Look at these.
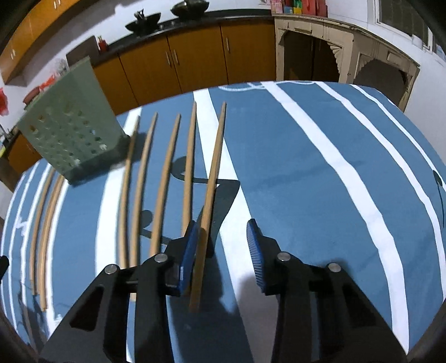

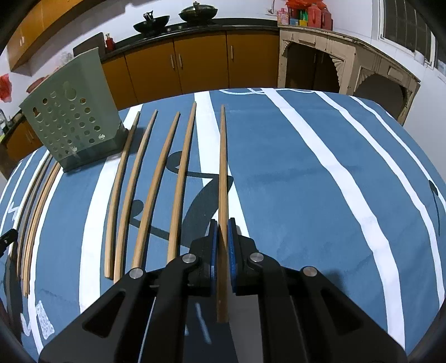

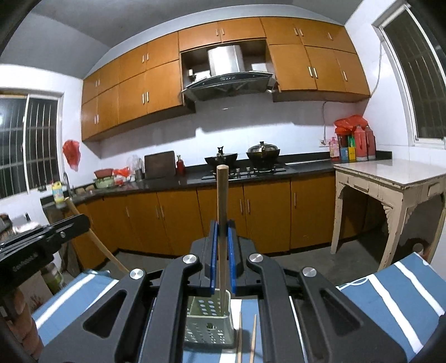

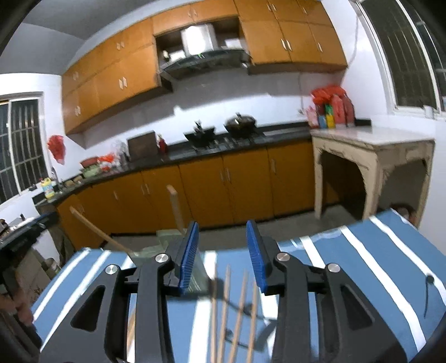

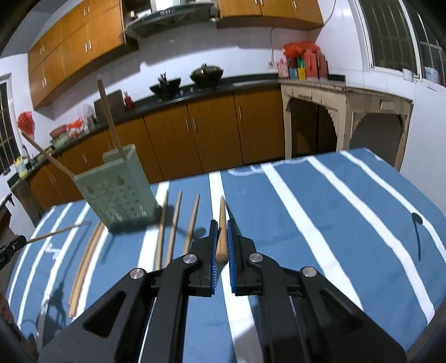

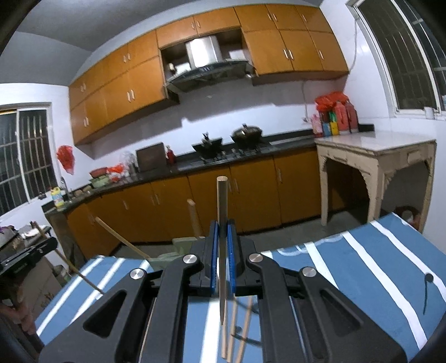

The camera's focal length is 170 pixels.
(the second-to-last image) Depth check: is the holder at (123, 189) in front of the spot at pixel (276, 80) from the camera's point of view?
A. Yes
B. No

A. Yes

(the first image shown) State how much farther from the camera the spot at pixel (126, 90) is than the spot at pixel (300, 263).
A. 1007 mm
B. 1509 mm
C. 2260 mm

A. 1007 mm

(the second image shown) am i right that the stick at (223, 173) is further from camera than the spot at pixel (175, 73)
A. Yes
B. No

B. No

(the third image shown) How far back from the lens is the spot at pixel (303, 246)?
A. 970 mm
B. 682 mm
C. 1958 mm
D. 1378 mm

D. 1378 mm

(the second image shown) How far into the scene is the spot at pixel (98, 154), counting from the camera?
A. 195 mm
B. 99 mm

A. 195 mm

